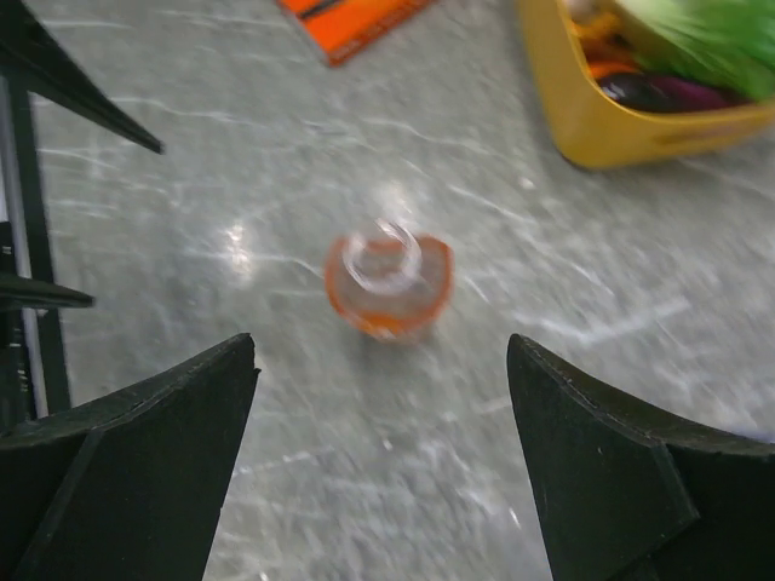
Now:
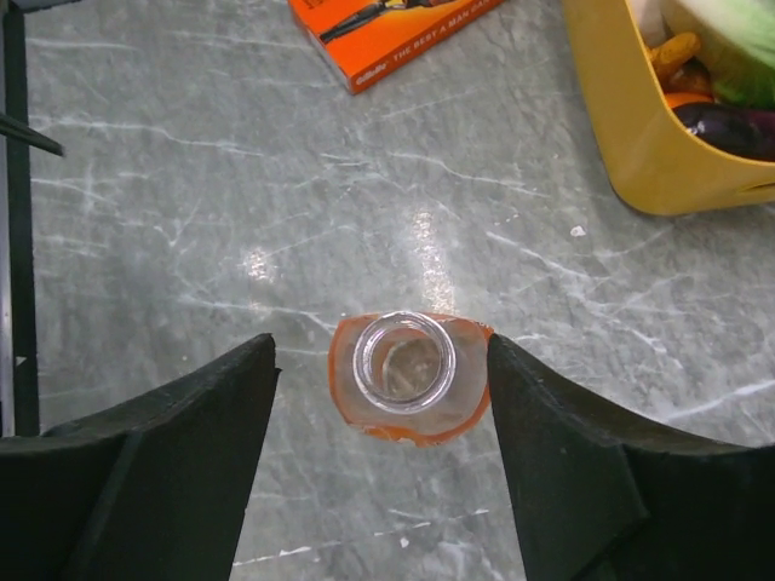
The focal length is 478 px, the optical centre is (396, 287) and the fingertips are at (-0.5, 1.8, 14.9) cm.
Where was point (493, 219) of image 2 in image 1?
[456, 175]
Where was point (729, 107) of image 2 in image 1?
[644, 74]
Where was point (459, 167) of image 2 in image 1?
[426, 131]
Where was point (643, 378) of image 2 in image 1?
[582, 304]
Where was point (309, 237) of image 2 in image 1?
[297, 195]
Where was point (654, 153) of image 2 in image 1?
[584, 113]
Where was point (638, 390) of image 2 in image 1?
[578, 314]
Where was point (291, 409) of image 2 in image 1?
[288, 342]
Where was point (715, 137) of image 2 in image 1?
[629, 99]
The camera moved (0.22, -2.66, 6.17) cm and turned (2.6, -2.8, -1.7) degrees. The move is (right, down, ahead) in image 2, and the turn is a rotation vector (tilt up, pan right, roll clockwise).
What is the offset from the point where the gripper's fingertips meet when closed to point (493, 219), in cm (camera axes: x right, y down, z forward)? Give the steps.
Same point in image 1: (456, 175)
Lens distortion: small
Without the rotation = (456, 175) rotated by (-2.6, 2.8, 1.7) degrees = (482, 199)
Parallax in y = 199 - 219 = -20 px
Pixels from centre = 199 - 287 = -88 px
Depth = (focal length × move down - pixels from centre × move ahead) / parallax = (478 × (-2.66) - (-88) × 6.17) / (-20) = (-1271.48 - (-542.96)) / (-20) = -728.52 / (-20) = 36.4 cm
Right of the camera = (x - centre x) × depth / focal length = (493 - 396) × 36.4 / 478 = 7.4 cm
Down from the camera = (y - centre y) × depth / focal length = (219 - 287) × 36.4 / 478 = -5.2 cm
Offset = (right, down, depth) - fingertips = (7.4, -5.2, 36.4) - (-0.5, 1.8, 14.9) = (7.9, -7.0, 21.5) cm
Is that point where the fingertips would close? no
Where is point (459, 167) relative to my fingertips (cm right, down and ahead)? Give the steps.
Same point in image 1: (426, 131)
Lens distortion: small
Without the rotation = (426, 131) rotated by (-2.6, 2.8, 1.7) degrees = (453, 155)
Parallax in y = 155 - 167 = -12 px
Pixels from centre = 155 - 287 = -132 px
Depth = (focal length × move down - pixels from centre × move ahead) / parallax = (478 × (-2.66) - (-132) × 6.17) / (-12) = (-1271.48 - (-814.44)) / (-12) = -457.04 / (-12) = 38.1 cm
Right of the camera = (x - centre x) × depth / focal length = (459 - 396) × 38.1 / 478 = 5.0 cm
Down from the camera = (y - centre y) × depth / focal length = (167 - 287) × 38.1 / 478 = -9.6 cm
Offset = (right, down, depth) - fingertips = (5.0, -9.6, 38.1) - (-0.5, 1.8, 14.9) = (5.5, -11.4, 23.2) cm
Is that point where the fingertips would close? no
